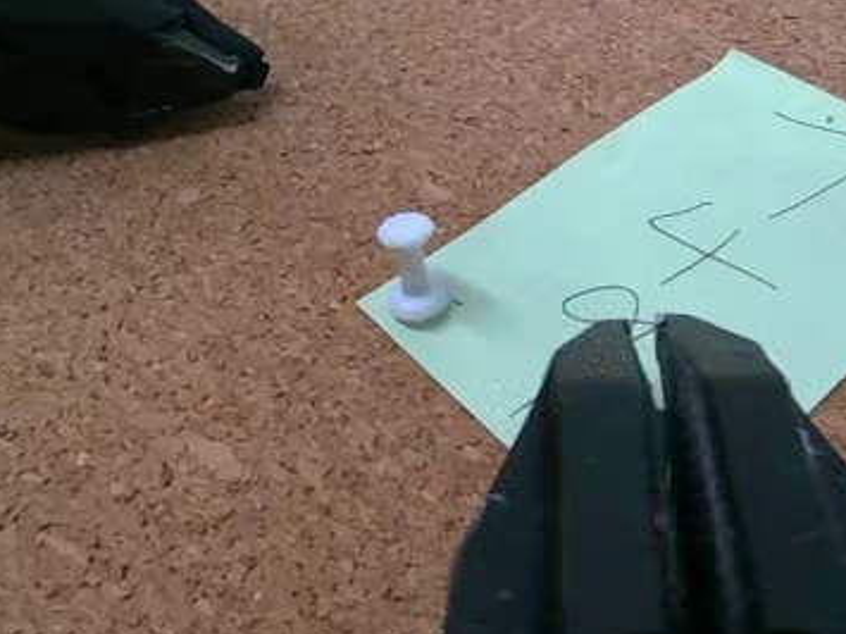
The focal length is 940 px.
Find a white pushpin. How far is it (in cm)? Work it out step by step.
Position in the image: (415, 299)
Edge pixels: (403, 212), (424, 320)
Size in the image = sqrt((424 - 403)^2 + (320 - 212)^2) = 110 px
Actual size ≈ 1.4 cm
Depth = focal length * actual size / size in the image = 940 * 1.4 / 110 = 12.0 cm
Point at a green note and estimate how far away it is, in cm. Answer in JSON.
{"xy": [761, 206], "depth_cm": 13.2}
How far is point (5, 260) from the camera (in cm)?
12.6
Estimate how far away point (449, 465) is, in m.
0.104
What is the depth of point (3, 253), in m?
0.127
